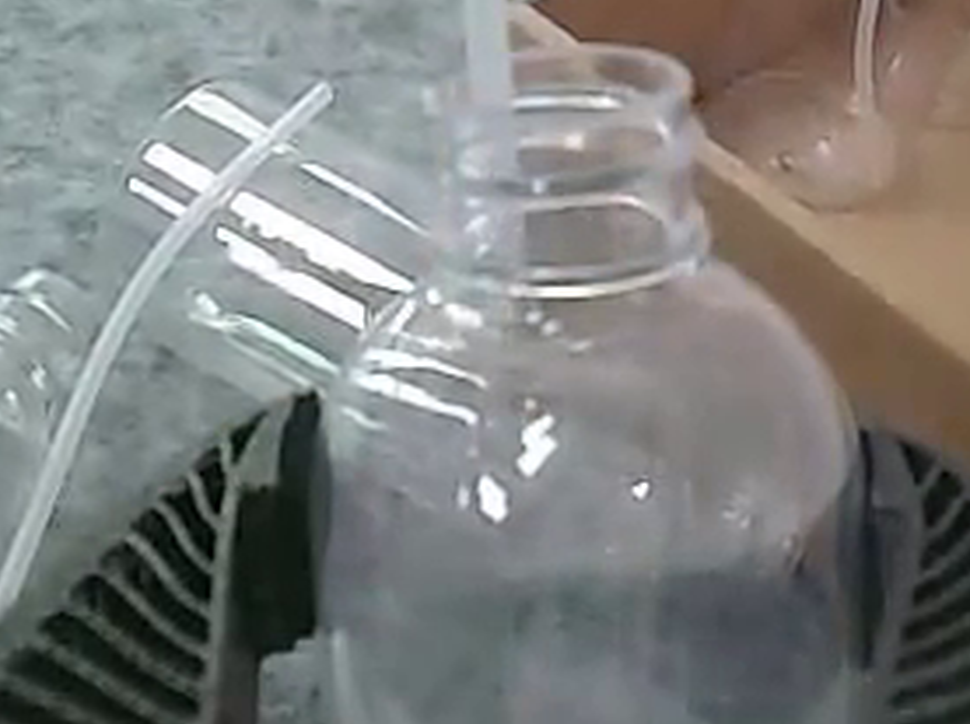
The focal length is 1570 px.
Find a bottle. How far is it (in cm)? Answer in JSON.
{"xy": [593, 466], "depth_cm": 11.7}
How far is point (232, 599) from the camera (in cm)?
10.6
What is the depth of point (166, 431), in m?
0.242
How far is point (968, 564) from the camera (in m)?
0.107
